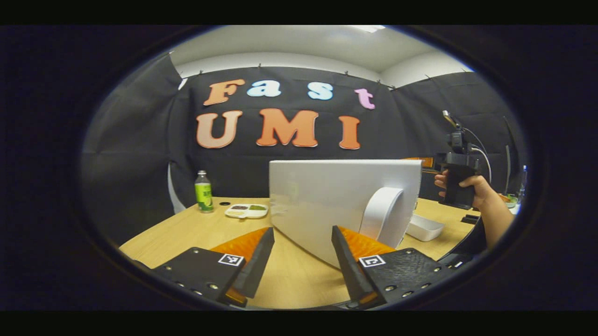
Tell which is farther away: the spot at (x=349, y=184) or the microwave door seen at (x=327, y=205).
microwave door seen at (x=327, y=205)
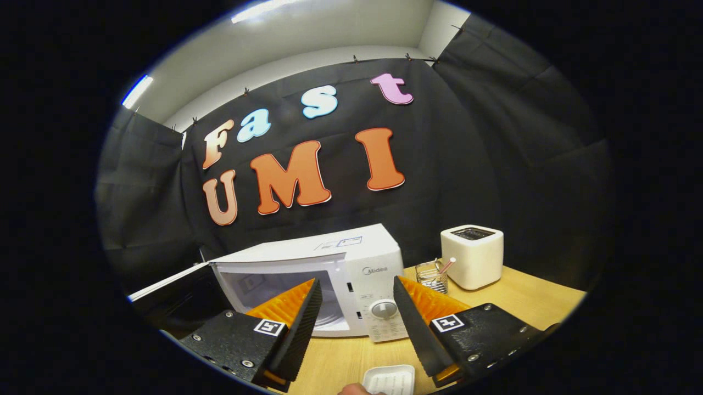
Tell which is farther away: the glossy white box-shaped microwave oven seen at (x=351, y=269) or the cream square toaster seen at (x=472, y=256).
cream square toaster
